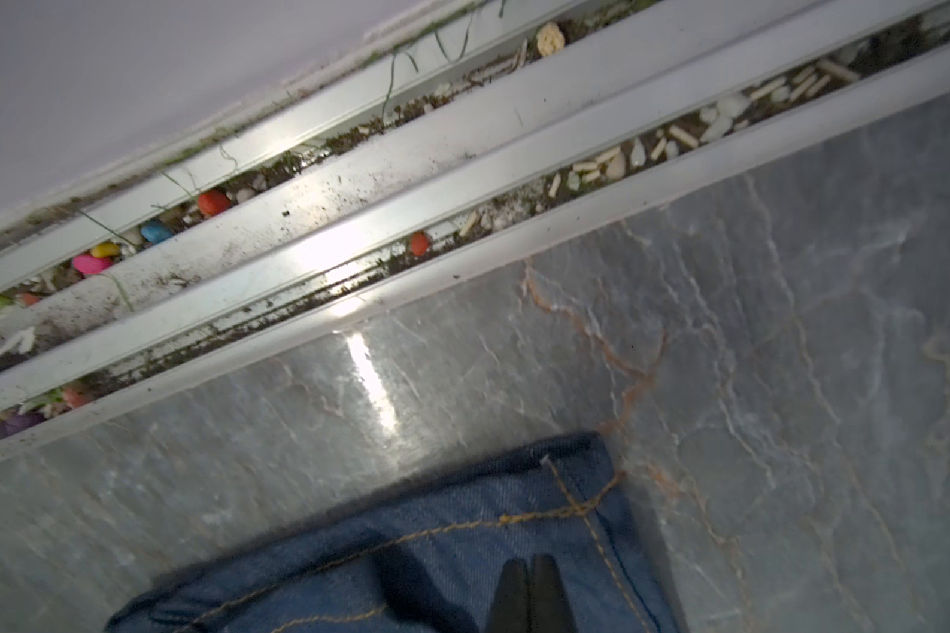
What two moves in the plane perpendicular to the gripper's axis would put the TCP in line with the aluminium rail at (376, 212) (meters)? Move the gripper 0.038 meters to the left and 0.070 meters up.
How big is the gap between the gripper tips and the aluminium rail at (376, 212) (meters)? Looks like 0.098 meters.
